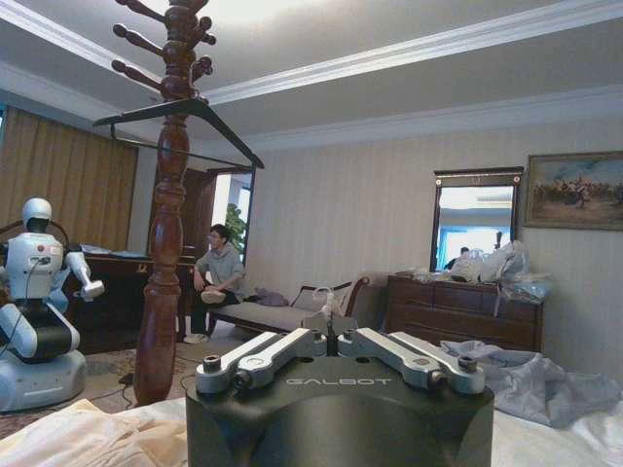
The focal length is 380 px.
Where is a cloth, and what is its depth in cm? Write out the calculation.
Pixel: (224, 265)
Edges: (216, 284), (239, 253)
Apparent span = √((239 − 216)² + (284 − 253)²) = 39 px
True span ≈ 41.2 cm
Distance from the camera = focal length × true span / apparent span = 380 × 41.2 / 39 = 401.4 cm
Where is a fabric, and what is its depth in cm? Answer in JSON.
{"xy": [68, 165], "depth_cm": 470.8}
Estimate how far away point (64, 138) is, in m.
4.66
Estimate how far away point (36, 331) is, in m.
2.02
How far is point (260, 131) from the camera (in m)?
4.85
